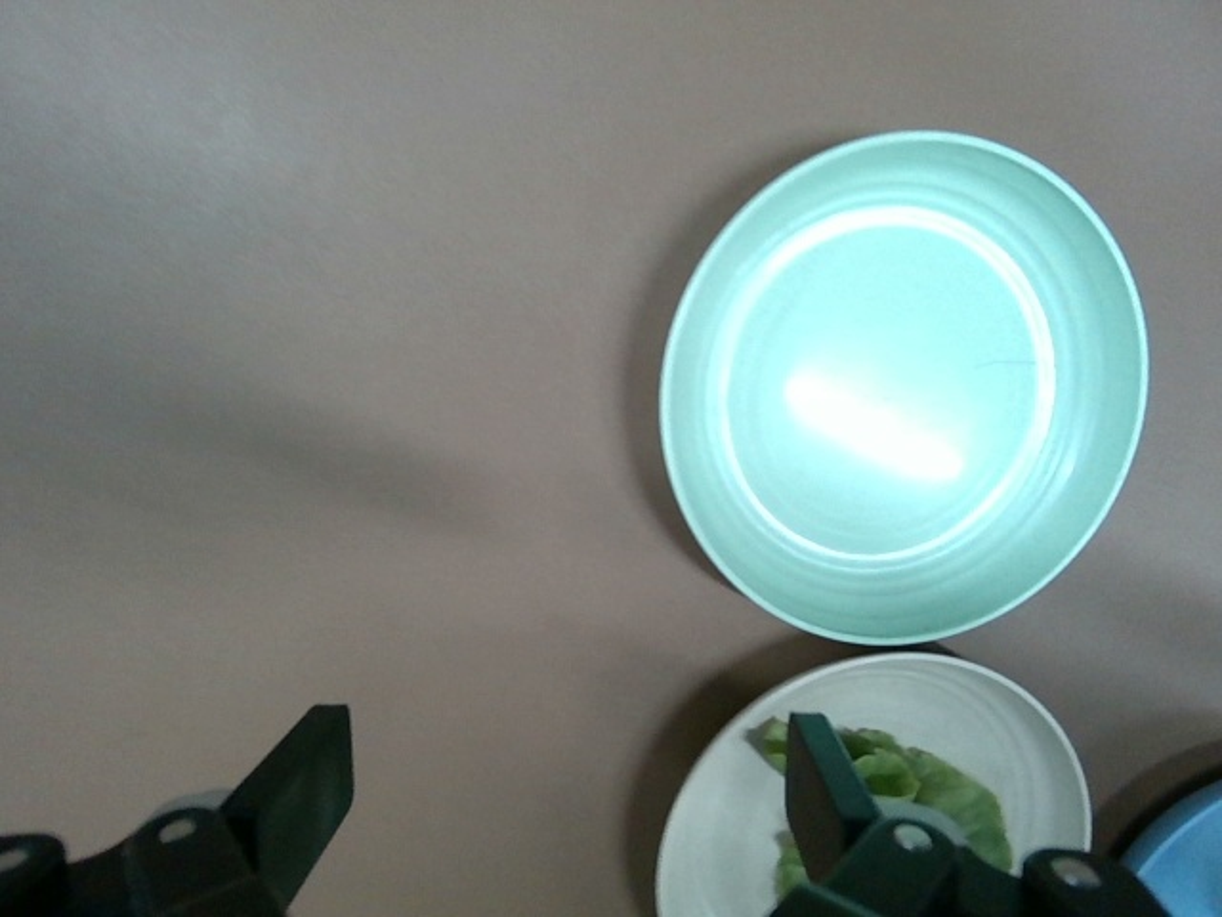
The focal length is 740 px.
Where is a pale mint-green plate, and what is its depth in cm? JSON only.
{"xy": [905, 362], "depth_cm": 30.3}
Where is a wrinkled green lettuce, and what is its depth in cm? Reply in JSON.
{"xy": [898, 772], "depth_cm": 32.3}
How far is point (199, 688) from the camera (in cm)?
30.0
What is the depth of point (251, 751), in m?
0.307
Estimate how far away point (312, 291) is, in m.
0.279
